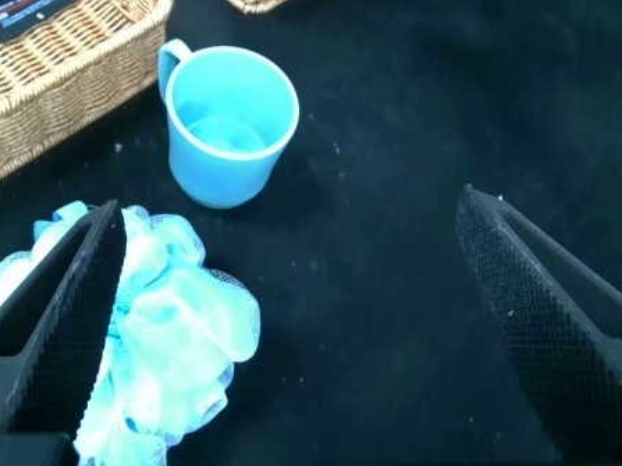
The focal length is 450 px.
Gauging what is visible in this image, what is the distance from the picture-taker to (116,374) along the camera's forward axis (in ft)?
0.654

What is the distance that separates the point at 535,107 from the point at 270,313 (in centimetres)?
33.8

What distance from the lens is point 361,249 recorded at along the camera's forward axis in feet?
1.162

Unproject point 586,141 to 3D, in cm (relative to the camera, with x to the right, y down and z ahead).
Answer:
(26.3, -8.9, 46.6)

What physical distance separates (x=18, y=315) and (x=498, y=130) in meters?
0.443

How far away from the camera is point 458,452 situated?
321 mm

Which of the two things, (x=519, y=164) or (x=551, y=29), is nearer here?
(x=519, y=164)

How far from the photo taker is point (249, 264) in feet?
1.061

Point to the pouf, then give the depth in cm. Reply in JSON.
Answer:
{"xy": [159, 338], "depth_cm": 20.5}

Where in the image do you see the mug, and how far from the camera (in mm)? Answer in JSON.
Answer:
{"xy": [228, 123], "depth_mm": 326}

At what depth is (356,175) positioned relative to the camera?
0.378 meters

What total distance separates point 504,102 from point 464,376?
10.50 inches

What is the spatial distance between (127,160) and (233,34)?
0.157m

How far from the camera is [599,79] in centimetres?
50.3

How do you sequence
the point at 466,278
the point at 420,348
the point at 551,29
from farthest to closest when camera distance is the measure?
the point at 551,29 → the point at 466,278 → the point at 420,348

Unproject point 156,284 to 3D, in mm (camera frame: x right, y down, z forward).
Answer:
(-75, 25, 210)

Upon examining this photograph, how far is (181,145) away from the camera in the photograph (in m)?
0.259

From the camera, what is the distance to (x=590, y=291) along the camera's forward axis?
0.090 meters
